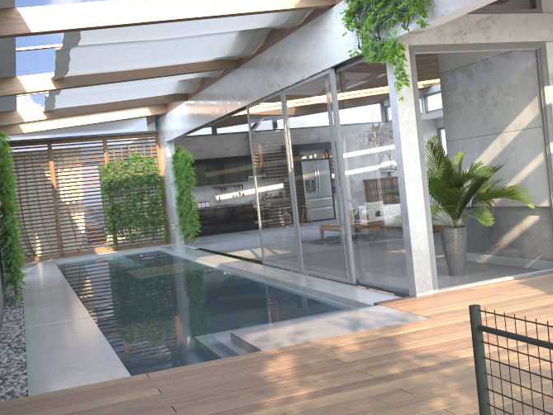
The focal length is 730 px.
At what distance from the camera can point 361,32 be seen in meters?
7.66

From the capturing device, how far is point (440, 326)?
20.1 ft

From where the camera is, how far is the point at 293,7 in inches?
339

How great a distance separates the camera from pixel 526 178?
26.9 feet

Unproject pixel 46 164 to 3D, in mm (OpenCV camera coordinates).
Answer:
(-5981, -1117, 19462)

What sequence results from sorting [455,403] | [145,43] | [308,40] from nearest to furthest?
[455,403] < [308,40] < [145,43]

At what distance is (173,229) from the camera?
19863mm

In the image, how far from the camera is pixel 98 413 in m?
4.77

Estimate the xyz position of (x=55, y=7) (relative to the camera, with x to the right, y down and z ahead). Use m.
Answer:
(-2.30, -2.10, 7.75)

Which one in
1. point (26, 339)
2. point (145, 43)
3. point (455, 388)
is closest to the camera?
point (455, 388)

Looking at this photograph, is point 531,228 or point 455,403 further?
point 531,228

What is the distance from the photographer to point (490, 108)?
8057 millimetres

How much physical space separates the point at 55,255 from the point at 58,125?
3.54m

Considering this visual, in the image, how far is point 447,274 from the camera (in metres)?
7.86

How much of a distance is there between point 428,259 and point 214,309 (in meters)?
2.70

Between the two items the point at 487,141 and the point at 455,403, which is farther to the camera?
the point at 487,141

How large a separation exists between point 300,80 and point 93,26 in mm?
3150

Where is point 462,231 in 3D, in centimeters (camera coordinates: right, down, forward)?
(203, 26, 793)

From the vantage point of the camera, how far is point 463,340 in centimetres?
558

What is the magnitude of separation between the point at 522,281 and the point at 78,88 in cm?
849

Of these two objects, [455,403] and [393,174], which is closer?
[455,403]

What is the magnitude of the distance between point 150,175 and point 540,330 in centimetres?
1559

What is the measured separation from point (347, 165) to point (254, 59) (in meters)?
3.52
